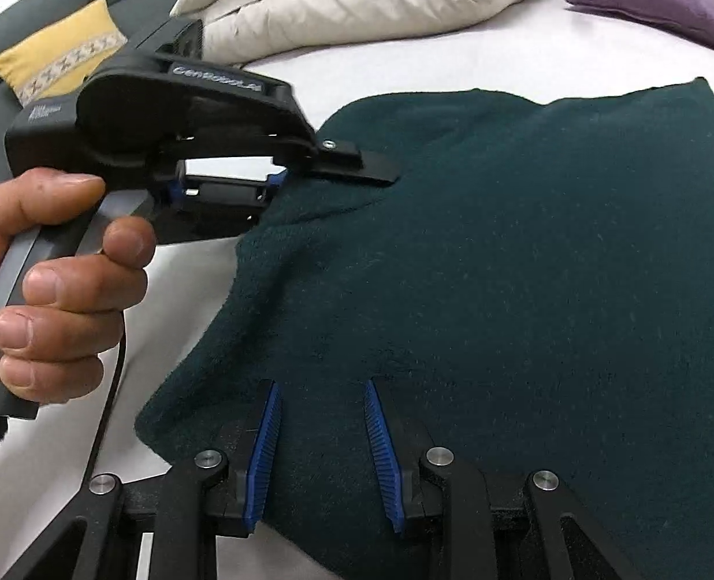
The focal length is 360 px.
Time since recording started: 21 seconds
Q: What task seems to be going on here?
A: Someone seems to be handling a dark cloth with grippers, perhaps to fold or spread it.
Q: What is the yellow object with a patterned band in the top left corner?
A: A cushion
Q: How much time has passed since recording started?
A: 21 seconds
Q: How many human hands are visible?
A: One
Q: Work out whether point (298, 301) or the white bed seen at (446, 62) is the more distant one. Format: JSON
A: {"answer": "white bed seen at (446, 62)"}
